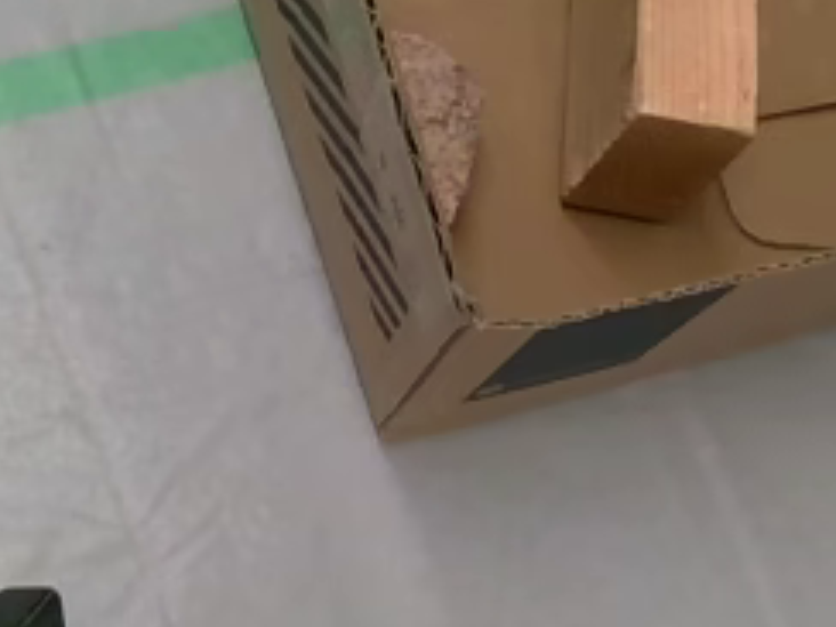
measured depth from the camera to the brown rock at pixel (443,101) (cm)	38
